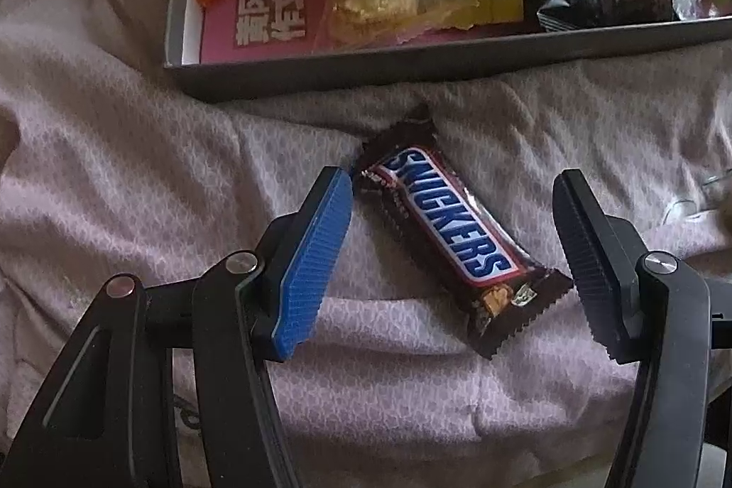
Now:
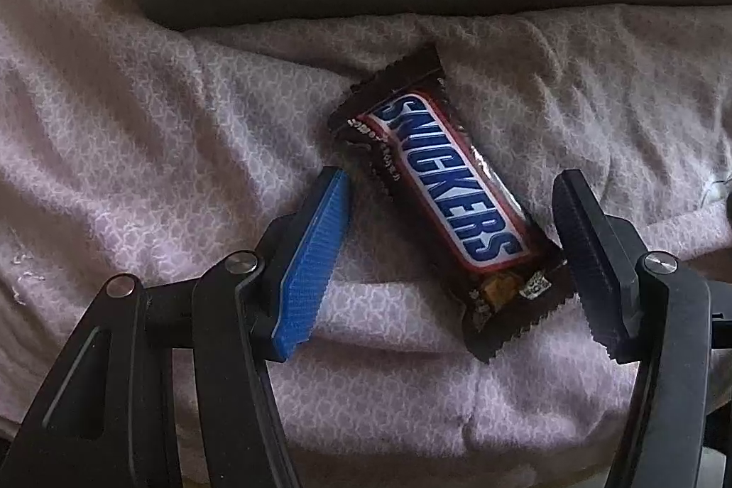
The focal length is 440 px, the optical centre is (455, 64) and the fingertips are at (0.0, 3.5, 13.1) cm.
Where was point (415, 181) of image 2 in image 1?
[421, 218]
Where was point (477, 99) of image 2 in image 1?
[464, 148]
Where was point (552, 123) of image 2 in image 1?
[527, 164]
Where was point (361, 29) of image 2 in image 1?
[365, 97]
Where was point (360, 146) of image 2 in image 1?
[373, 192]
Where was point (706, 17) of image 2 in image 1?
[661, 61]
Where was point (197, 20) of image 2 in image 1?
[227, 94]
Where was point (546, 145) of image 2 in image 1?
[523, 183]
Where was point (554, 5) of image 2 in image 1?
[524, 66]
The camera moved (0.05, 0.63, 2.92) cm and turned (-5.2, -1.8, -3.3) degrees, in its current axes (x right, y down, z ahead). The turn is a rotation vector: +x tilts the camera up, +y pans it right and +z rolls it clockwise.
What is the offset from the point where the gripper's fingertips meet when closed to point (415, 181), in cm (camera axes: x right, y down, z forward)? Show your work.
In image 1: (421, 218)
Lens distortion: too large to triangulate
Depth by eye ≈ 11.1 cm
Right of the camera = (x - centre x) · depth / focal length = (415 - 455) · 11.1 / 440 = -1.0 cm
Down from the camera = (y - centre y) · depth / focal length = (181 - 64) · 11.1 / 440 = 3.0 cm
Offset = (right, down, depth) - fingertips = (-1.0, 3.0, 11.1) - (0.0, 3.5, 13.1) = (-1.0, -0.5, -2.0) cm
Would closing now pinch that exact spot? yes
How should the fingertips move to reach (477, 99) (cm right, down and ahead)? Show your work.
In image 1: (464, 148)
Lens distortion: small
With the camera's turn undone = (464, 148) rotated by (5.2, 1.8, 3.3) degrees = (474, 108)
Parallax in y = 108 - 99 = 9 px, too small to triangulate
Depth by eye ≈ 13.3 cm
Right of the camera = (x - centre x) · depth / focal length = (477 - 455) · 13.3 / 440 = 0.7 cm
Down from the camera = (y - centre y) · depth / focal length = (99 - 64) · 13.3 / 440 = 1.1 cm
Offset = (right, down, depth) - fingertips = (0.7, 1.1, 13.3) - (0.0, 3.5, 13.1) = (0.7, -2.4, 0.2) cm
Would closing now pinch that exact spot? no
